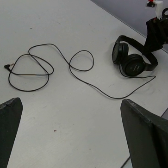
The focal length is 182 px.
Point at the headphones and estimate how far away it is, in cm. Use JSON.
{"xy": [131, 59], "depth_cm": 52.9}
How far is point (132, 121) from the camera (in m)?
0.117
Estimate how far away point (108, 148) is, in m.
0.401
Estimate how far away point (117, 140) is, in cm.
41.9
